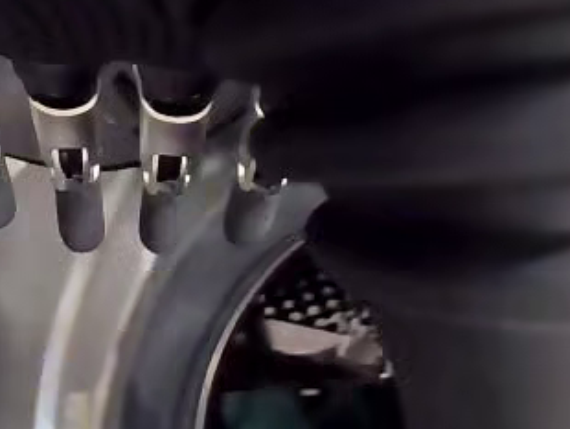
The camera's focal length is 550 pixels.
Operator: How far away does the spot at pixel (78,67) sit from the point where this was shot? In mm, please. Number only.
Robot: 125
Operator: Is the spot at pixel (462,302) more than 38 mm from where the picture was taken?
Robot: Yep.
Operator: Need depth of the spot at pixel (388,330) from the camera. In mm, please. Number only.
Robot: 65
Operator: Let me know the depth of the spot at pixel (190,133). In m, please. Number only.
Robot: 0.143
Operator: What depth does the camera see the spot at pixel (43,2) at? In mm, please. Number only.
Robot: 71
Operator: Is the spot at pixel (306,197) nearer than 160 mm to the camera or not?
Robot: Nope.
